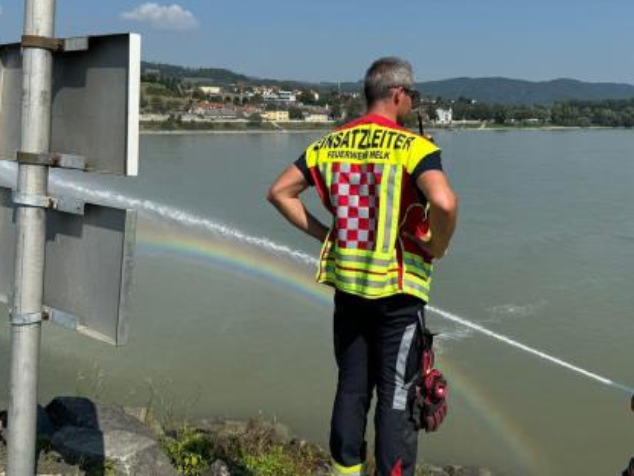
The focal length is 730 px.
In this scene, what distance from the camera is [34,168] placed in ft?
10.5

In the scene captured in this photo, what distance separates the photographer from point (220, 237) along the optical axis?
23401mm

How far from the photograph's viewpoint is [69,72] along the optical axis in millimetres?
3167

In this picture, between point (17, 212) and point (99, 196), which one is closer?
point (17, 212)

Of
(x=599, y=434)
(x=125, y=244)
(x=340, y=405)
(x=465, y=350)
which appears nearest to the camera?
(x=125, y=244)

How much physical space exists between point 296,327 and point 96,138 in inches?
448

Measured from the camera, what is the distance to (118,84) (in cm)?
297

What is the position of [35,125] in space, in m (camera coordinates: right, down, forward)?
(-1.24, -0.49, 3.17)

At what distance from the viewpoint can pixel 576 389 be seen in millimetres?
12066

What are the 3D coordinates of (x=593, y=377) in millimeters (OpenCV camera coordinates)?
(4669, 2344, 12603)

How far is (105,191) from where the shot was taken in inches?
1210

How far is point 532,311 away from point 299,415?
801 centimetres

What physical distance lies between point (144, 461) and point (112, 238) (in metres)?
2.58

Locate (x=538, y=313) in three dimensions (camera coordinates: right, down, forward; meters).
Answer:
(4.90, 1.66, 16.40)

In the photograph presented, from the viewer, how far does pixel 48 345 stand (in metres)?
11.8

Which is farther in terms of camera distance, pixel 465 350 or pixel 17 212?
pixel 465 350

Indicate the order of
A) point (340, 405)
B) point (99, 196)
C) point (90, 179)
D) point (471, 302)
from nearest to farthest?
point (340, 405)
point (471, 302)
point (99, 196)
point (90, 179)

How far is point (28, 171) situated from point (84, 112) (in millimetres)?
371

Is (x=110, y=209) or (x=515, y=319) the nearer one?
(x=110, y=209)

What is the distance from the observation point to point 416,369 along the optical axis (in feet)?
11.7

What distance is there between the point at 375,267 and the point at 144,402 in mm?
7683

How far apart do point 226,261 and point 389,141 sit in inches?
684

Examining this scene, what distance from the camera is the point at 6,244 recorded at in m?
3.45
